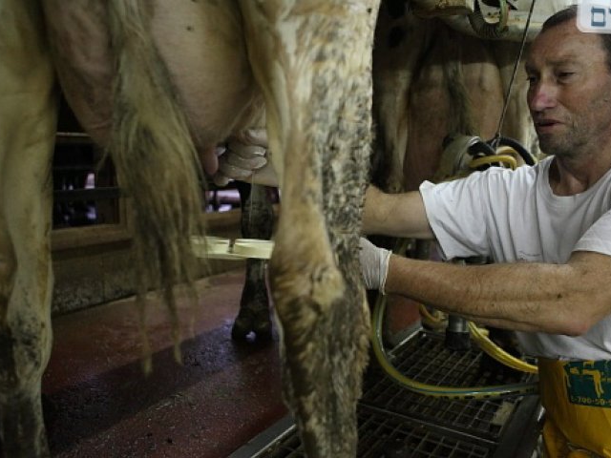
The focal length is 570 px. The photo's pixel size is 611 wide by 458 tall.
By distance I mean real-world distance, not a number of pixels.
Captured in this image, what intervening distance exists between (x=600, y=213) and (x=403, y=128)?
4.61 feet

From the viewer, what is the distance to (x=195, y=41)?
1230 millimetres

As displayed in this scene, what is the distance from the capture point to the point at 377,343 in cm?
219

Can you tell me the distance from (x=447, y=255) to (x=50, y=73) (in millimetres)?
1318

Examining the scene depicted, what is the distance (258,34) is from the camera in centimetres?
119

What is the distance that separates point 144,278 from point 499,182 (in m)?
1.23

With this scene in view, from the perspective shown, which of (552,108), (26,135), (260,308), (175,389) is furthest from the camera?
(260,308)

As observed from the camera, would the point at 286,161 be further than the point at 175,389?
No

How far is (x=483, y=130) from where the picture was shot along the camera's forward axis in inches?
111

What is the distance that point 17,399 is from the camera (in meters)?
1.36

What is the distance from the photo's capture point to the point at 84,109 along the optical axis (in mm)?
1339

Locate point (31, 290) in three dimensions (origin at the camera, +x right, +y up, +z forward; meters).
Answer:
(-0.67, -0.15, 1.42)

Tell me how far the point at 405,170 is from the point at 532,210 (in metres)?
1.19

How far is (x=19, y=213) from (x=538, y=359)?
1559 mm

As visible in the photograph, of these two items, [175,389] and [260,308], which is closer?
[175,389]

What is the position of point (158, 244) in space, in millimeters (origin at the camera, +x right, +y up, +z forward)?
(-300, -32, 1182)

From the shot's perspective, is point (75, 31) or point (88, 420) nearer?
point (75, 31)

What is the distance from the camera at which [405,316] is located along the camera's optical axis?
379cm

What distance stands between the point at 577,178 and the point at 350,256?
0.88 m

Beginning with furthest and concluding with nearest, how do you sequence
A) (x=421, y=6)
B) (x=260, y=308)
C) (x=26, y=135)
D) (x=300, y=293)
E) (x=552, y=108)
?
(x=260, y=308), (x=421, y=6), (x=552, y=108), (x=26, y=135), (x=300, y=293)

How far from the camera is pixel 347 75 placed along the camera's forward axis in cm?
116

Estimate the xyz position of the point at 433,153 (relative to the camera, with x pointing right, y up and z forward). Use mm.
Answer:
(639, 378, 2852)

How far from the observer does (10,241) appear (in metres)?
1.28
